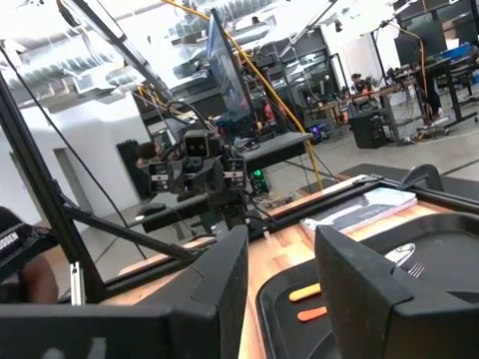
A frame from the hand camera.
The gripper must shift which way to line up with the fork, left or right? My answer: right.
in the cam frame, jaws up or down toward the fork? Head down to aim at the fork.
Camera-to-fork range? It's about 44.4 cm away.
